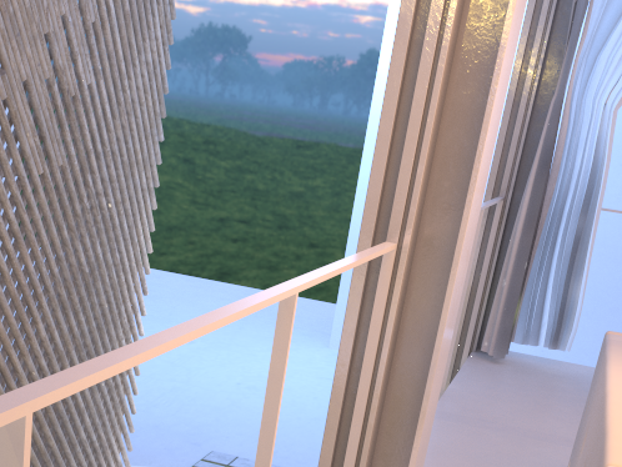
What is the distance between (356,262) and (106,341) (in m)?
3.90

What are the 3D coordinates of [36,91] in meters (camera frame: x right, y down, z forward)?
(-0.99, -0.49, 3.97)

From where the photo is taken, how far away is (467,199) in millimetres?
1624

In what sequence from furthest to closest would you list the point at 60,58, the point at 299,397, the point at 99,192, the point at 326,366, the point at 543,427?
the point at 326,366
the point at 299,397
the point at 99,192
the point at 60,58
the point at 543,427

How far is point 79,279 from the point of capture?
4597 millimetres

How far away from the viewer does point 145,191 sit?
17.9ft

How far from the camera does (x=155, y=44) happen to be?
529 centimetres

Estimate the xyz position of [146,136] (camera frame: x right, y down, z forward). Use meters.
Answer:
(-0.81, -0.45, 5.39)

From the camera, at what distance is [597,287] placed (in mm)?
9455

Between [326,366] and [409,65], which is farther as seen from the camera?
[326,366]

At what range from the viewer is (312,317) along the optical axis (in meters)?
11.6

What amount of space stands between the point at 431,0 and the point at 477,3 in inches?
3.6

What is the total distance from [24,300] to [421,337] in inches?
110

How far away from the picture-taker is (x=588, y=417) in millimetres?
1748

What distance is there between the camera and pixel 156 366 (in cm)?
838

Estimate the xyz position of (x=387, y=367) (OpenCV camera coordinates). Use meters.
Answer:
(0.13, 0.21, 1.70)

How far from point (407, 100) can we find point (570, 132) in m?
1.88

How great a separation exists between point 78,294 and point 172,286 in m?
7.45

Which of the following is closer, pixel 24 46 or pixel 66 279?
pixel 24 46

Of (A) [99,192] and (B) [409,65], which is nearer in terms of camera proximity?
(B) [409,65]

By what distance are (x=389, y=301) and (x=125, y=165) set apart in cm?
358

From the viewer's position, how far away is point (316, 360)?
31.2 feet

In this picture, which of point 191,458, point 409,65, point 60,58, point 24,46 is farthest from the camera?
point 191,458
